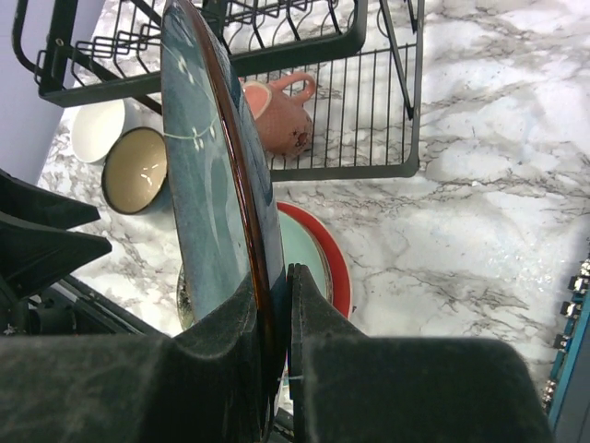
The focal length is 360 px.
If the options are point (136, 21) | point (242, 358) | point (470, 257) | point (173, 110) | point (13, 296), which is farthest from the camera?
point (136, 21)

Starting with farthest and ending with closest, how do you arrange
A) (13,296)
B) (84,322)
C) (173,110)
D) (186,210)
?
(84,322), (13,296), (186,210), (173,110)

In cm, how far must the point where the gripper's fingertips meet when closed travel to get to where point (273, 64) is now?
13.1

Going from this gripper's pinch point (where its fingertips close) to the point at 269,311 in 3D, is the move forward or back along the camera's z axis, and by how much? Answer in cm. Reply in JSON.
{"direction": "back", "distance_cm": 4.7}

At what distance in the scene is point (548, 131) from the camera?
35.5cm

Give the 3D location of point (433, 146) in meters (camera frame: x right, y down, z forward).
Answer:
(0.150, -0.086, 0.398)

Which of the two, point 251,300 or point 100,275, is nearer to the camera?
point 251,300

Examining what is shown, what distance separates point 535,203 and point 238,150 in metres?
0.353

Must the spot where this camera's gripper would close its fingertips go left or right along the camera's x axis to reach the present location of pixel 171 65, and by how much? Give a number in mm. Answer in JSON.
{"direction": "left", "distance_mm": 65}

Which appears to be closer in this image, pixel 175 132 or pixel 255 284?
pixel 255 284

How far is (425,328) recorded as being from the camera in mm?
371

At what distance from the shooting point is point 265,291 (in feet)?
0.334

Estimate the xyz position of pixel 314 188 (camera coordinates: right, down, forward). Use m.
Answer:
(0.021, -0.044, 0.449)

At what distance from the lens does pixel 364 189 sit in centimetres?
42.2

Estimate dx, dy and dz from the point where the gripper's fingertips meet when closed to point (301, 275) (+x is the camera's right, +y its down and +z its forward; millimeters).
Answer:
(7, -2, -25)

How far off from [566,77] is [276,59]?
1.053 ft

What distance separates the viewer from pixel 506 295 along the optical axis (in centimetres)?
34.7

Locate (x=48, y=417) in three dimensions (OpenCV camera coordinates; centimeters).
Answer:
(-2.1, 1.6, 3.0)

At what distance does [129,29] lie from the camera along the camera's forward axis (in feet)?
2.130

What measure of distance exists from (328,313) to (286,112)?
0.322 m

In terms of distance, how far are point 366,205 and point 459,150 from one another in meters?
0.115

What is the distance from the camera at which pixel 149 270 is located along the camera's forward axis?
0.536 meters

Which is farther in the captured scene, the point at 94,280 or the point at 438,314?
the point at 94,280

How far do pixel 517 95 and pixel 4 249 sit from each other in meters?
0.489

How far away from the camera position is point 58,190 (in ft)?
2.154

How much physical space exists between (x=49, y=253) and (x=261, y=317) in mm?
277

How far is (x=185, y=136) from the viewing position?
9.16 inches
